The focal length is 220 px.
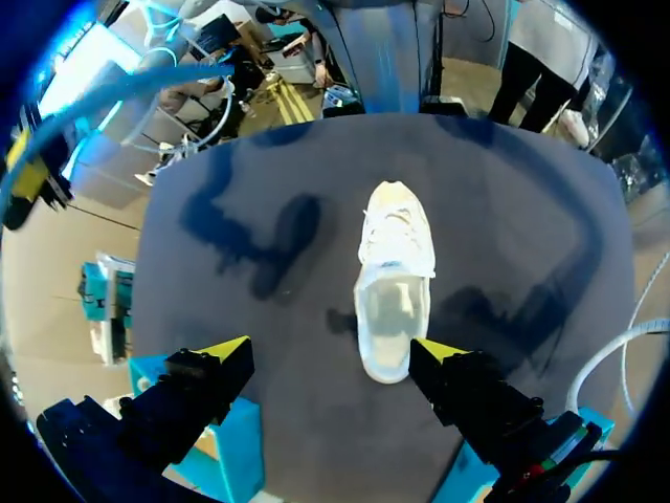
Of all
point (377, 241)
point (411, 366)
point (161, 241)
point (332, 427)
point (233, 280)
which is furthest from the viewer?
point (161, 241)

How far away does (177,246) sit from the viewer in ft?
1.69

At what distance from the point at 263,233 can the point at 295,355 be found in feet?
0.80

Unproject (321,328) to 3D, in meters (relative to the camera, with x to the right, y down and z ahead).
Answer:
(-0.018, 0.121, 0.361)

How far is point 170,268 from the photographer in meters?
0.51

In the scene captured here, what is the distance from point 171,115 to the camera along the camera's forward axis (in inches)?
44.30

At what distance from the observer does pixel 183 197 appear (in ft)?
1.80

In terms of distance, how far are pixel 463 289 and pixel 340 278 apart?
0.20 meters

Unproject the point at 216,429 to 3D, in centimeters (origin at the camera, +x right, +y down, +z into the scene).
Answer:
(-18.8, 27.7, 23.9)

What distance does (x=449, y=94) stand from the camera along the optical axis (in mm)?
1160

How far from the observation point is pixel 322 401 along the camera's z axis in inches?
13.16

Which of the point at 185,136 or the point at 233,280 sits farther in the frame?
the point at 185,136

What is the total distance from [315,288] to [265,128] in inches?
68.35

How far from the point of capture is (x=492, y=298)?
0.29 meters

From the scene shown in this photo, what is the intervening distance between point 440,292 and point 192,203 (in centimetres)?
64.1

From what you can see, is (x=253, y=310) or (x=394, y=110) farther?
(x=394, y=110)

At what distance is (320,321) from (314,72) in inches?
79.62

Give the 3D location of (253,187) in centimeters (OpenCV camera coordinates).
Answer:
(-17.8, -15.8, 46.1)

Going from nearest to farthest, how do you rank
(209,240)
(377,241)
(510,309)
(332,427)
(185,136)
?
(377,241) < (510,309) < (332,427) < (209,240) < (185,136)

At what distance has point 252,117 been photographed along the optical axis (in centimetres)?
166.6

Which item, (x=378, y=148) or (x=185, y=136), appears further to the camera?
(x=185, y=136)

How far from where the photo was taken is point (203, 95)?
3.867 feet

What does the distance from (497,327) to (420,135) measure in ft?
1.26
